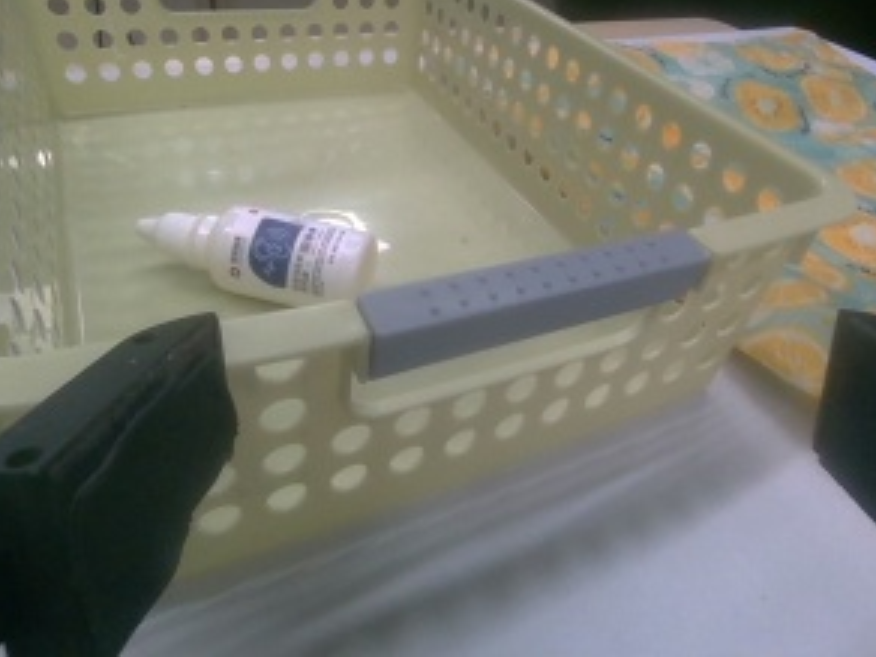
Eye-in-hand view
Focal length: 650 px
[request] In a left-right mirrored copy of the photo, which side of the grey handle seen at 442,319 is the small white bottle seen at 280,259 on, left or right?
[reply] right
[request] If the image were spun half a turn in its own plane, would the grey handle lie to the right or left of the small white bottle seen at 280,259?
[reply] left
[request] If the camera's view of one object were obstructed by the other after lining them up, which would be doing the obstructing, the grey handle or the small white bottle seen at 280,259?
[reply] the grey handle
